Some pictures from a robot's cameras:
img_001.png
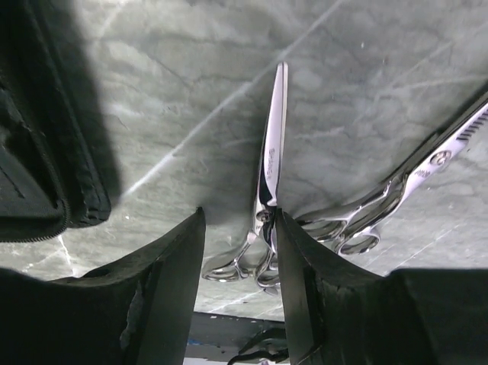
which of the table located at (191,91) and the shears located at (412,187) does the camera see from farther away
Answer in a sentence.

Between the table located at (191,91) and the shears located at (412,187), the greater distance from the camera belongs to the shears.

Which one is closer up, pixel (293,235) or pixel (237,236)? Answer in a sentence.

For pixel (293,235) versus pixel (237,236), closer to the camera is pixel (293,235).

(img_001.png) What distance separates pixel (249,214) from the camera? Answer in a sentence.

Relative to the camera, pixel (249,214) sits at a depth of 15.1 cm.

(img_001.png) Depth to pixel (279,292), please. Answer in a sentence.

The picture puts pixel (279,292) at a depth of 22.2 cm.

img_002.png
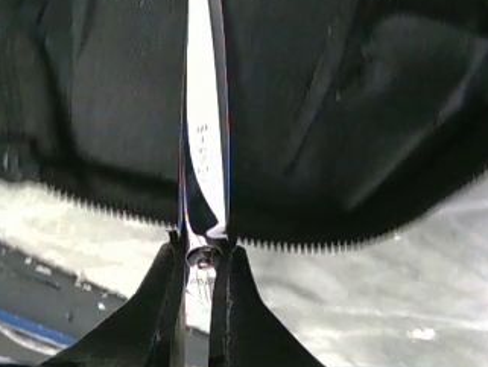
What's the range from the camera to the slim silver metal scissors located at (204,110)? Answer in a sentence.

The scene depth at the slim silver metal scissors located at (204,110) is 11.5 cm.

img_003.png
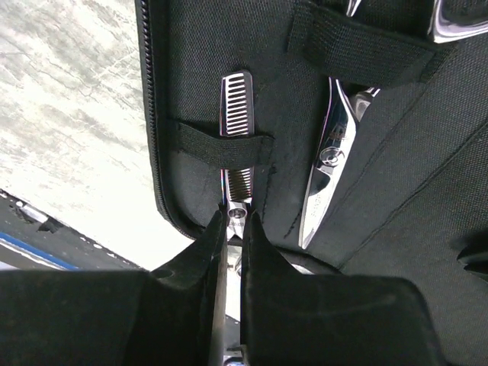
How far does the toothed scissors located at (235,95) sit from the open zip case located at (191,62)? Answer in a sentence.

The straight-line distance between the open zip case located at (191,62) and the toothed scissors located at (235,95) is 1.8 cm.

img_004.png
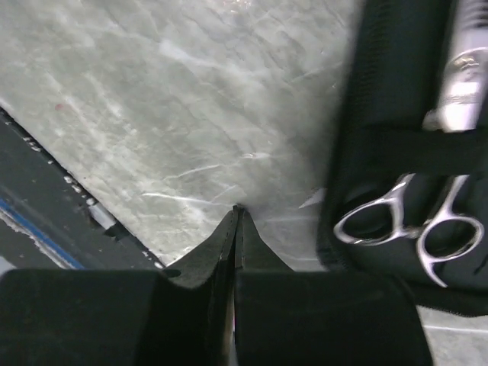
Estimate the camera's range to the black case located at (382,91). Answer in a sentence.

The camera's distance to the black case located at (382,91) comes out to 9.8 cm.

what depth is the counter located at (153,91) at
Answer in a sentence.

The camera sees the counter located at (153,91) at a depth of 12.1 cm.

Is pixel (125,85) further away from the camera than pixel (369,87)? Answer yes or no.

yes

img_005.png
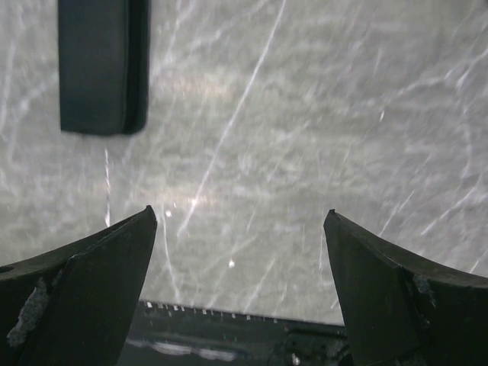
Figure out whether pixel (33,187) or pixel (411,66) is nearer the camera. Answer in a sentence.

Of pixel (411,66) and pixel (33,187), nearest the camera position is pixel (411,66).

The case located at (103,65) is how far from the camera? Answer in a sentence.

The camera's distance to the case located at (103,65) comes out to 34.5 cm.

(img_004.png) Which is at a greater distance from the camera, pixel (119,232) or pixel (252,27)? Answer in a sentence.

For pixel (119,232) versus pixel (252,27), the deeper object is pixel (119,232).

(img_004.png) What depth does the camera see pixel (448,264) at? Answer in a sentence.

Along the camera's viewing axis, pixel (448,264) is 12.9 cm out.

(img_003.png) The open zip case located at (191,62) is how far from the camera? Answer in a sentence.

The z-distance from the camera to the open zip case located at (191,62) is 9.8 cm.

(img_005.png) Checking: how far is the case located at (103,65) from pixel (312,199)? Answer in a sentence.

The estimated distance from pixel (312,199) to the case located at (103,65) is 29.6 cm.

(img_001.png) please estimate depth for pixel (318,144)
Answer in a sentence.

Looking through the camera, pixel (318,144) is about 12.0 cm away.

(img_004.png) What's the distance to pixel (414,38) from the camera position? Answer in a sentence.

The camera is separated from pixel (414,38) by 8.9 cm.

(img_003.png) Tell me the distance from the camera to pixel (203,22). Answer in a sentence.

Pixel (203,22) sits 8.8 cm from the camera.

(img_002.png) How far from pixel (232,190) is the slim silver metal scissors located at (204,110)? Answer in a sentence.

The vector from the slim silver metal scissors located at (204,110) to pixel (232,190) has a length of 2.9 cm.

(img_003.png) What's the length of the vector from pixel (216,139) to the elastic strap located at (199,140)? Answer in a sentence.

As the crow flies, pixel (216,139) to the elastic strap located at (199,140) is 0.8 cm.

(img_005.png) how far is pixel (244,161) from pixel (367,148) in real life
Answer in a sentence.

The 3D distance between pixel (367,148) and pixel (244,161) comes to 14.9 cm.

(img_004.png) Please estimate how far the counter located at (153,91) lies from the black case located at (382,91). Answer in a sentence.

Going straight from the counter located at (153,91) to the black case located at (382,91) covers 8.6 cm.

